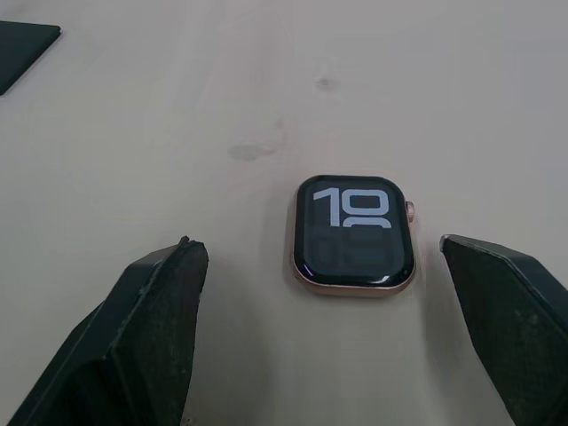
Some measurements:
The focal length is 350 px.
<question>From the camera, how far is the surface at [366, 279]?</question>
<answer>about 93 mm</answer>
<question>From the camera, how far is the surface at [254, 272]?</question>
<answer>about 103 mm</answer>
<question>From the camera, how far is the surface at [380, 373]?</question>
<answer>about 87 mm</answer>
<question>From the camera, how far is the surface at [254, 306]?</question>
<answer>about 97 mm</answer>
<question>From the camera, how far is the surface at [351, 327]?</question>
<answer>about 93 mm</answer>
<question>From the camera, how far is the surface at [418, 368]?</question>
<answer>about 86 mm</answer>
